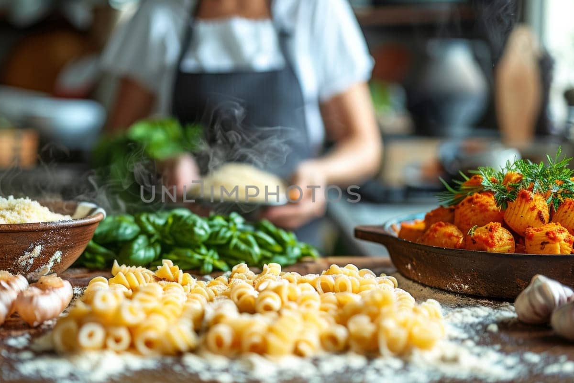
How far is the clay bowl at pixel [0, 241] from where the picture was taken?
1. 0.686 metres
2. 1.001 metres
3. 1.461 metres
4. 2.133 metres
2
Depth of the dill garnish from the viewer?
1. 0.702 metres
2. 1.036 metres
2
I'd like the distance from the camera to the grated cheese in bowl at pixel [7, 212].
1. 0.590 metres
2. 1.031 metres
3. 1.801 metres
2
Depth reading at the bunch of basil at pixel [191, 241]?
1. 1.161 metres
2. 0.540 metres
1
depth from camera for point [498, 262]
1. 0.702 metres
2. 0.990 metres
2
How far is point [126, 230] from where the picture was taken?
1. 2.507 metres
2. 1.171 metres
3. 0.546 metres
4. 5.370 metres
2
More than 0.5 metres between the camera and point [199, 230]?
1. No
2. Yes
2
